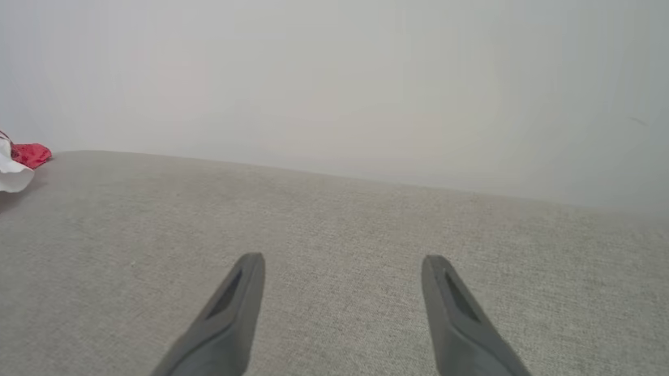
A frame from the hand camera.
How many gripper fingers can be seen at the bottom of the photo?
Two
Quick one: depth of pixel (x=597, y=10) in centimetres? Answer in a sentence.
It's roughly 35 centimeters from the lens.
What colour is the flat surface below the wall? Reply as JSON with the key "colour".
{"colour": "grey"}
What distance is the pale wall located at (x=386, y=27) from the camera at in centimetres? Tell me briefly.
Roughly 42 centimeters.
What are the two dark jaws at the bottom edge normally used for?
Gripping and picking up objects
